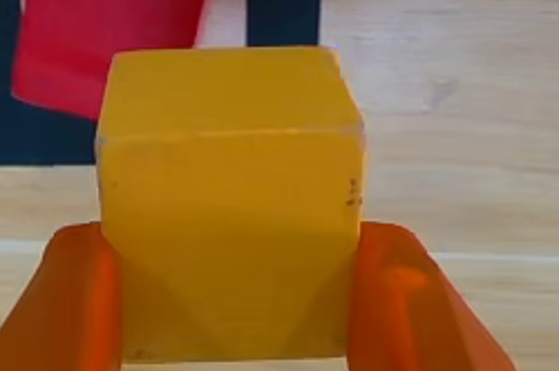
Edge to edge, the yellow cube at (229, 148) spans 38 millimetres.
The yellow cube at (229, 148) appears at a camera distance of 126 millimetres.
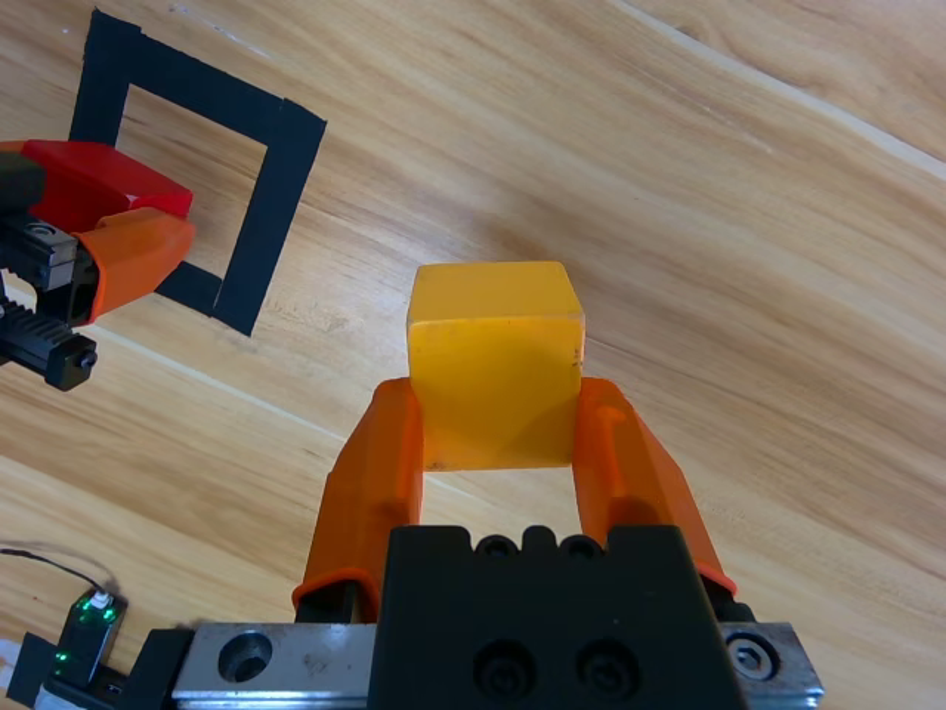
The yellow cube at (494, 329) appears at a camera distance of 126 millimetres.
